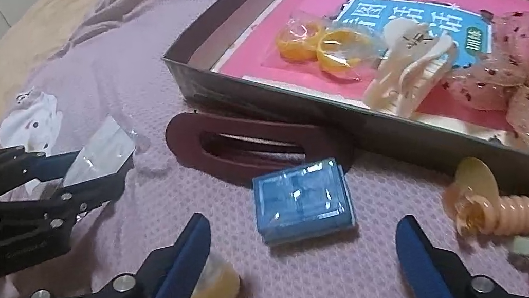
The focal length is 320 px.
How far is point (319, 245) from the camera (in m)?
0.144
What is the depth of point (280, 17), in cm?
26.3
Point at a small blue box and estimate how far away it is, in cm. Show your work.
Pixel: (301, 202)
Edges: (256, 213), (348, 191)
Size in the image = √((348 - 256)² + (213 - 191)²) = 95 px
Real size ≈ 4.2 cm
Distance from the camera = focal length × real size / size in the image = 320 × 4.2 / 95 = 14.1 cm
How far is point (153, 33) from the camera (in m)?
0.293
